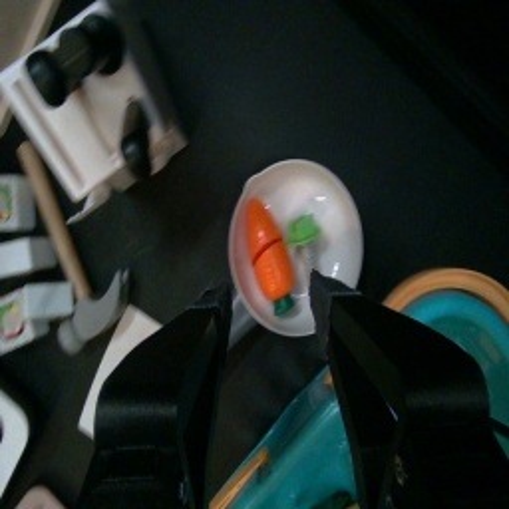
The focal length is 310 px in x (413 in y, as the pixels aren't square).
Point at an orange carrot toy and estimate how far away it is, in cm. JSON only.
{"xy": [269, 257], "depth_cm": 27.2}
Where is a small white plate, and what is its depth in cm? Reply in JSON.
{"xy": [295, 187], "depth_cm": 28.7}
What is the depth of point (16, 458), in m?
0.293
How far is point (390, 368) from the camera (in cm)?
7.9
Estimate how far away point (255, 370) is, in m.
0.297
